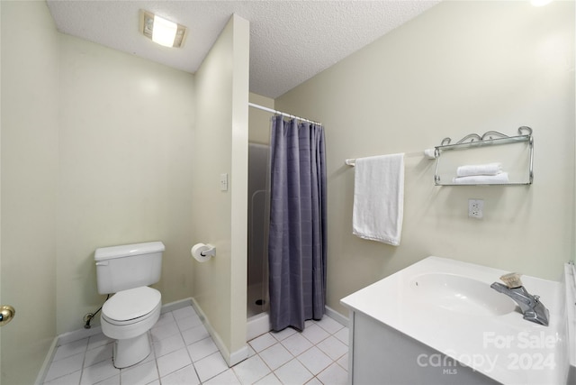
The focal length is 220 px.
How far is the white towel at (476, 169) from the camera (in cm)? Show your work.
Edge pixels: (456, 171), (501, 168)
Actual size ≈ 22.7 cm
Apparent size = √((501 - 456)² + (171 - 168)²) = 45 px
Depth = focal length × actual size / apparent size = 220 × 22.7 / 45 = 111.0 cm
